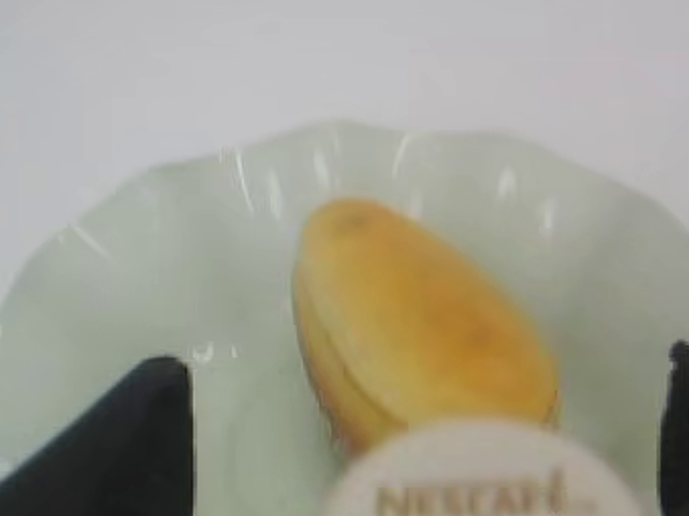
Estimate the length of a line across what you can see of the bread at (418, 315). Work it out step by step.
True size ~ 6.4 cm
Edge pixels: (299, 334), (508, 302)
Size in the image = sqrt((508 - 299)**2 + (334 - 302)**2) = 211 px
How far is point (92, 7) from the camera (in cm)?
65.4
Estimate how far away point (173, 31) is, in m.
0.616
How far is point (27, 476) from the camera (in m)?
0.089
